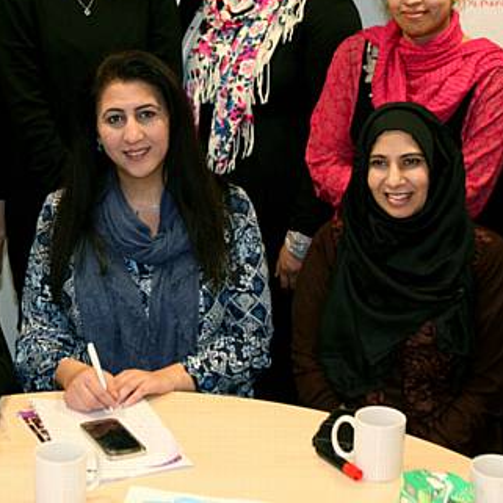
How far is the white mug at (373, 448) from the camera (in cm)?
154.1
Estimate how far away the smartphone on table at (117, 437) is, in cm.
167.5
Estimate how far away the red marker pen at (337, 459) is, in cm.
159.2
